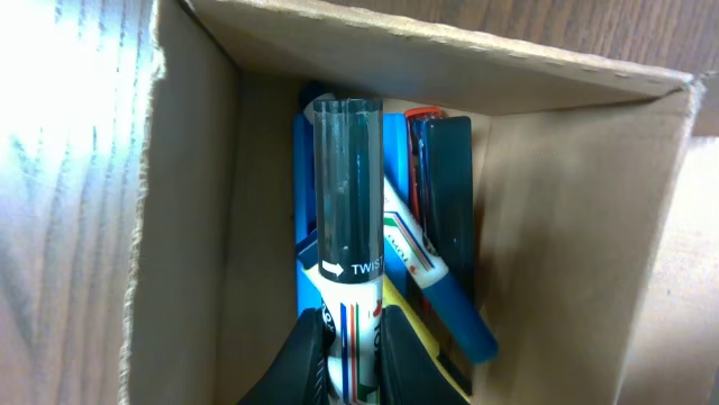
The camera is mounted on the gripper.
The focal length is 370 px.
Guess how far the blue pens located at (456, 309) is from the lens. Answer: It's roughly 15.8 cm from the lens.
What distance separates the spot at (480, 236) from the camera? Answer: 19.5 cm, roughly.
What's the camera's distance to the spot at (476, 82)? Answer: The spot at (476, 82) sits about 11.6 cm away.
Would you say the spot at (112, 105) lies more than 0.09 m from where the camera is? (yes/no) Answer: yes
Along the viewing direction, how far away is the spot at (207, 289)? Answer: Close to 15.1 cm.
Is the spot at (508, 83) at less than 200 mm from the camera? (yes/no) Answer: yes
